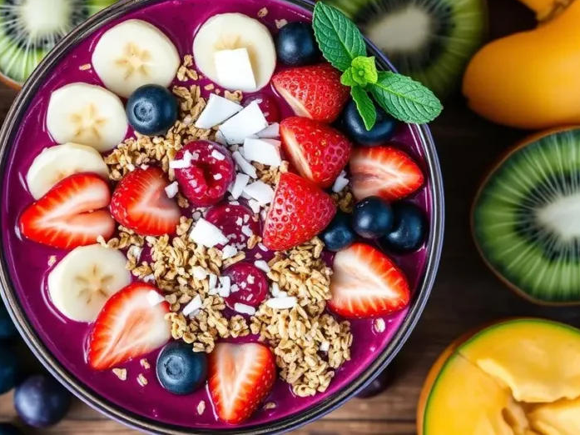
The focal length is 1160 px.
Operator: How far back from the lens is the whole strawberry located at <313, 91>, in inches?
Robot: 15.5 in
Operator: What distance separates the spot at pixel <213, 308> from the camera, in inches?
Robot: 15.7 in
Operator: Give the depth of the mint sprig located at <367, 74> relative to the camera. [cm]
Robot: 39.2 cm
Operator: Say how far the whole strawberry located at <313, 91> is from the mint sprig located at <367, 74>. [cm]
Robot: 1.9 cm
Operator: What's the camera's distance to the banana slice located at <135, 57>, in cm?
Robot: 40.5 cm
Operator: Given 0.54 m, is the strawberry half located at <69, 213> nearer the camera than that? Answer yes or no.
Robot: Yes
